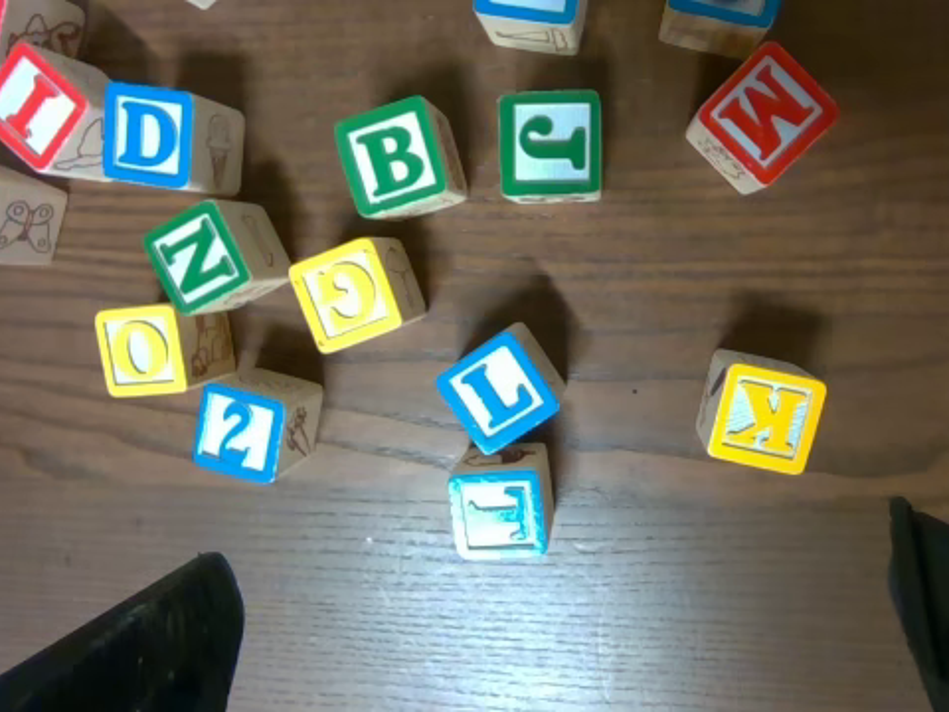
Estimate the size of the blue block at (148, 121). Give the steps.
Real span ≈ 3.0 cm
Edge pixels: (146, 184), (150, 87)
Span in pixels = √((150 − 146)² + (184 − 87)²) = 97 px
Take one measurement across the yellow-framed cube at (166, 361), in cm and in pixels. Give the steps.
Real span ≈ 2.9 cm
Edge pixels: (161, 306), (170, 392)
Span in pixels = √((170 − 161)² + (392 − 306)²) = 86 px
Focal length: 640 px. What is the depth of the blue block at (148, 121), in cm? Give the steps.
Depth = focal length × real span ÷ span in pixels = 640 × 3.0 ÷ 97 = 19.8 cm
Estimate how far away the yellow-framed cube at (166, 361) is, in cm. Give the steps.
Depth = focal length × real span ÷ span in pixels = 640 × 2.9 ÷ 86 = 21.6 cm
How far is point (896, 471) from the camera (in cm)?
22.4
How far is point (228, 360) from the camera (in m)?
0.238
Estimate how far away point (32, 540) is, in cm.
26.4
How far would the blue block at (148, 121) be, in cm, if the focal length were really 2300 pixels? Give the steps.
Depth = focal length × real span ÷ span in pixels = 2300 × 3.0 ÷ 97 = 71.1 cm
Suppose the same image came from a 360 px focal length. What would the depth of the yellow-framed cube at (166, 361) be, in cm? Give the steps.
Depth = focal length × real span ÷ span in pixels = 360 × 2.9 ÷ 86 = 12.1 cm
